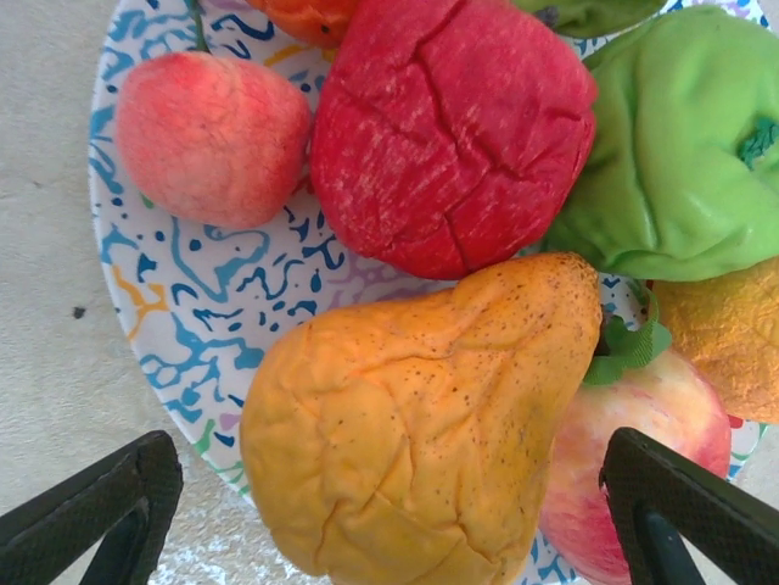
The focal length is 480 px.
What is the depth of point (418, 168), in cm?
8.9
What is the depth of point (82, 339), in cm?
12.7
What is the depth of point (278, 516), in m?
0.08
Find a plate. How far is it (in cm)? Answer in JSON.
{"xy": [203, 295], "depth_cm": 12.9}
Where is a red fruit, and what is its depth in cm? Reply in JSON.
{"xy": [455, 122], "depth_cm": 8.6}
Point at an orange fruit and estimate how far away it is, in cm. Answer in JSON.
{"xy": [721, 319], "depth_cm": 13.4}
